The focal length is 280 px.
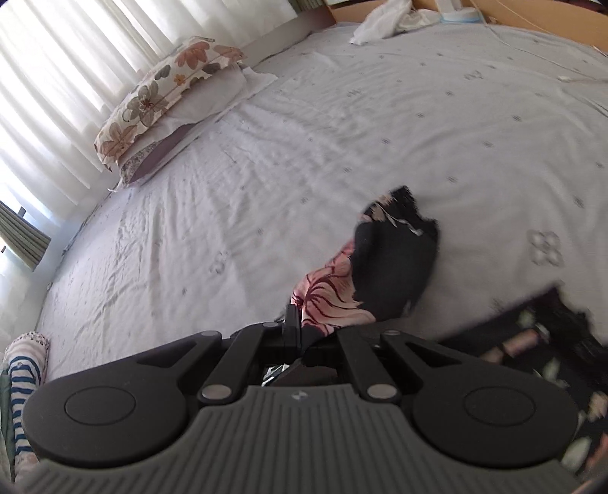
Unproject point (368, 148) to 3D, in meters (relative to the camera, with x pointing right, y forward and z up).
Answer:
(0.108, 0.426, 0.147)

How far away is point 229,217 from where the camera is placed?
504 millimetres

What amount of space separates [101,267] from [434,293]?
3.088 feet

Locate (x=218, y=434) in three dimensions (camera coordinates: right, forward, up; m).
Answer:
(-0.015, 0.042, -0.036)

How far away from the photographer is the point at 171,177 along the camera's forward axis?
866 mm

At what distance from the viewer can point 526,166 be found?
25.2 centimetres

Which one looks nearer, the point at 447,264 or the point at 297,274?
the point at 447,264

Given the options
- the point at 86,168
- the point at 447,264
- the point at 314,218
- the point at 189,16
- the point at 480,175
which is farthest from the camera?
the point at 86,168

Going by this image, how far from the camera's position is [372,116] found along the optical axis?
1.559ft

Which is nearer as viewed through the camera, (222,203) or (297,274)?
(297,274)

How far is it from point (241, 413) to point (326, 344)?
0.050m

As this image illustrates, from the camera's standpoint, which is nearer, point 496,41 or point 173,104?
point 496,41

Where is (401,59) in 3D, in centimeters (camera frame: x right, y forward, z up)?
(24.7, 55.8, 44.3)

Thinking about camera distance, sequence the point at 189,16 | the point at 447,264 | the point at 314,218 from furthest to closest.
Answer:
1. the point at 189,16
2. the point at 314,218
3. the point at 447,264

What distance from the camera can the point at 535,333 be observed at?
0.165m

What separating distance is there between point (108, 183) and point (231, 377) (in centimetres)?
172.9

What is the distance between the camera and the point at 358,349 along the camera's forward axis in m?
0.078

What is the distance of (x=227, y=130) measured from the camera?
844 millimetres

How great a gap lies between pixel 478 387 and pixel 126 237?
0.938 metres

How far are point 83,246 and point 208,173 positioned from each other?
3.166 ft

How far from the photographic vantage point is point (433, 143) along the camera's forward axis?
35.7cm

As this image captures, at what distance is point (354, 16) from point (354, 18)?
0.014 metres

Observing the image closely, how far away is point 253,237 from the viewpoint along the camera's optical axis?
0.436m
